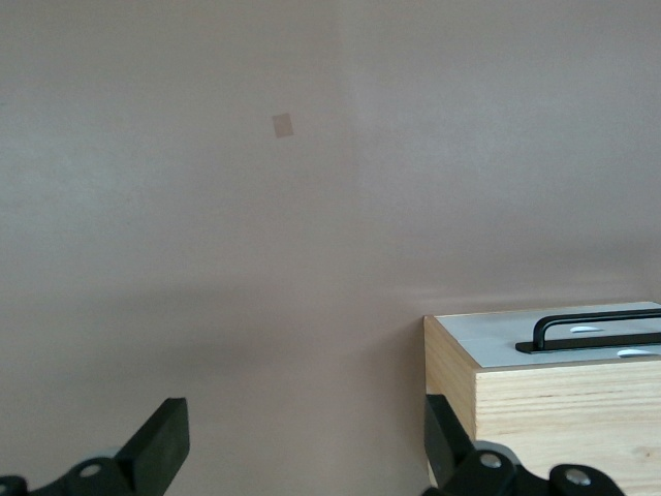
Where is the box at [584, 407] vertically relative to where my hand is pointing, in the wrist camera image in cm?
10.4 cm down.
need to line the fingers up with the handle, which way, left or right?
Right.
Moving forward 50 cm along where it's aimed, does the hand stay short of the handle?
No.
Along the approach vector, what's the offset from the TCP to the box in cm?
Approximately 20.7 cm.
distance left right from fingers to the box in cm?
24.9 cm right.
